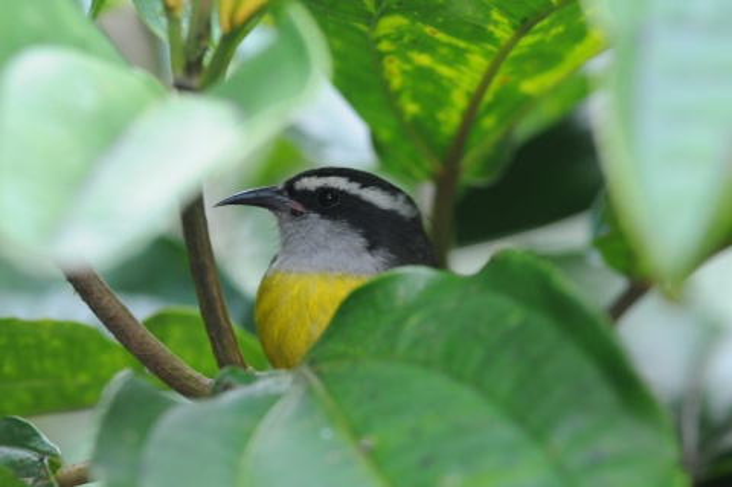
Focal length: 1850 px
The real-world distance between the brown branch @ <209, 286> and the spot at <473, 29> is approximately 8.6 cm.
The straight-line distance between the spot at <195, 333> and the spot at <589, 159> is 12.8 cm.
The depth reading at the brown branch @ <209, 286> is 32.7 cm.
